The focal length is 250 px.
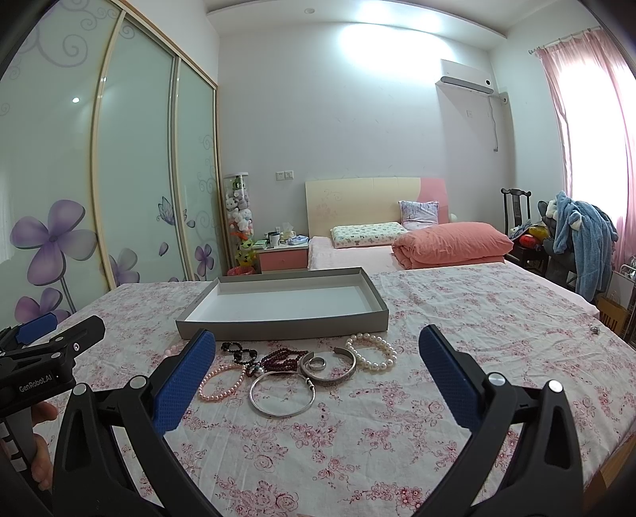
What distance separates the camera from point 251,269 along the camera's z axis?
2232 mm

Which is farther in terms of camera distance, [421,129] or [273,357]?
[421,129]

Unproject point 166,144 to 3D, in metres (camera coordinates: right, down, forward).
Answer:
(-1.061, -0.799, 1.353)

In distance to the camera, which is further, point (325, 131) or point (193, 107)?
point (325, 131)

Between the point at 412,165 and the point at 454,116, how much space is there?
2.868 ft

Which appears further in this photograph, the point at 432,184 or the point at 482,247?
the point at 432,184

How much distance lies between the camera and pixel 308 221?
2364mm

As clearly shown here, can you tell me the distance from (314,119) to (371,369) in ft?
8.014

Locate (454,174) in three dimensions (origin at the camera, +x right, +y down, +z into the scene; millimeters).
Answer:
(1517, -924, 2304)

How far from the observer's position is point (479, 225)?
130.4cm

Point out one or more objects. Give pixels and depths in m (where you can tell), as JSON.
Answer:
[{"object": "table", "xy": [457, 342]}, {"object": "dark red bead strand", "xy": [280, 358]}, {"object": "plain silver bangle", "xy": [282, 394]}, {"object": "broad engraved silver cuff", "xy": [338, 372], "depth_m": 0.264}, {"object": "shallow grey cardboard tray", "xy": [278, 330], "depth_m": 0.329}, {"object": "white pearl bracelet", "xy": [372, 352]}]

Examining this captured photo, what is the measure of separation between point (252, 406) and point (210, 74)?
2.750 m

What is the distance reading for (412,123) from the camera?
85.57 inches

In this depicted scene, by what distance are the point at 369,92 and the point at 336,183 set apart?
1.088 m

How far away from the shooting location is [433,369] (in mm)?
85

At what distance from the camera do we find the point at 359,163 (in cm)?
229.6

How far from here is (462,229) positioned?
128.7 cm

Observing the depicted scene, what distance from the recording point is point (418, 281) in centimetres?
50.4
